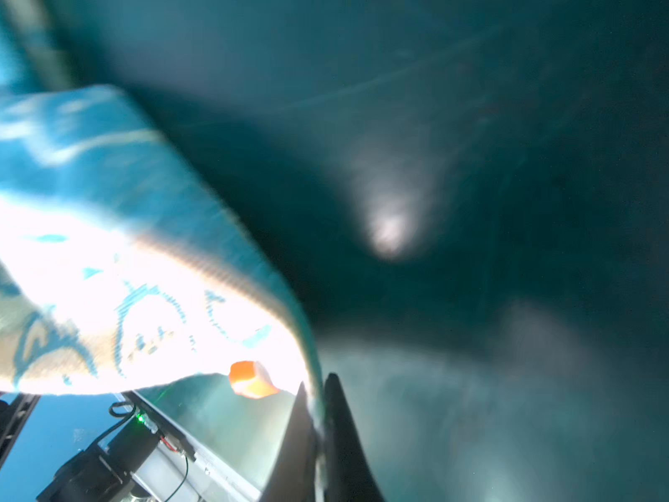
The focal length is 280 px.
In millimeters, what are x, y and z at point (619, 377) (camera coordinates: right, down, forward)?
(61, 26, 67)

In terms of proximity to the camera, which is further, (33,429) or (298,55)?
(33,429)

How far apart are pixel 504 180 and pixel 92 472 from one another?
0.608 m

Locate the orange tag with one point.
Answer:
(252, 379)

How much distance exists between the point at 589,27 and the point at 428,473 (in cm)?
14.6

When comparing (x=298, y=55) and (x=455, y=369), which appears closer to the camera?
(x=298, y=55)

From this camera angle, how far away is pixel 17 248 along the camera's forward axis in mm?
94

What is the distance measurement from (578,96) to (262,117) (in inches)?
2.55

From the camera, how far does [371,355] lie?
0.105m

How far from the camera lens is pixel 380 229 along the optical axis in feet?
0.247

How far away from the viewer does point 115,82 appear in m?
0.086

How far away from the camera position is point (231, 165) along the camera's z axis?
0.287ft

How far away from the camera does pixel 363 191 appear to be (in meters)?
0.072

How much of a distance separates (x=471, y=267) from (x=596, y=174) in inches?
1.07

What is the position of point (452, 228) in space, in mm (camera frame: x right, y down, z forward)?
(27, -5, 66)

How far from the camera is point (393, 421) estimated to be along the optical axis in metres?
0.120

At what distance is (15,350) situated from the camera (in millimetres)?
114

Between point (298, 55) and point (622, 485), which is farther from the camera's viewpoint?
point (622, 485)
